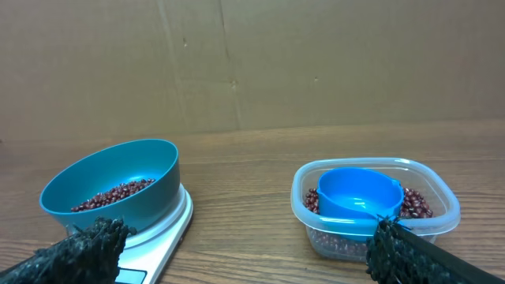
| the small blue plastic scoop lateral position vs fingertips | Right 134 mm. |
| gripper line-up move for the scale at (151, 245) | Left 121 mm and down 175 mm. |
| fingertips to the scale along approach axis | 157 mm. |
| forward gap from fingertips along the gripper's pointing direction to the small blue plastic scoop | 188 mm. |
